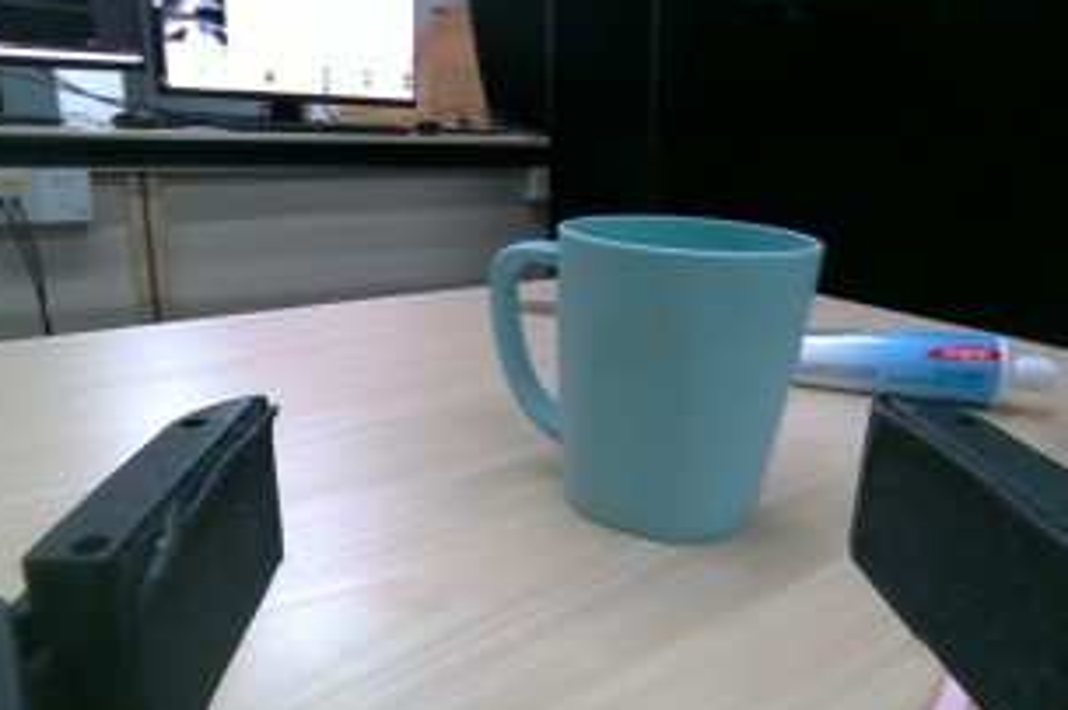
**The tube at (954, 365) or the teal ceramic mug at (688, 292): which one is farther away from the camera?**
the tube

**The teal ceramic mug at (688, 292) less wide than 0.2 m?**
yes

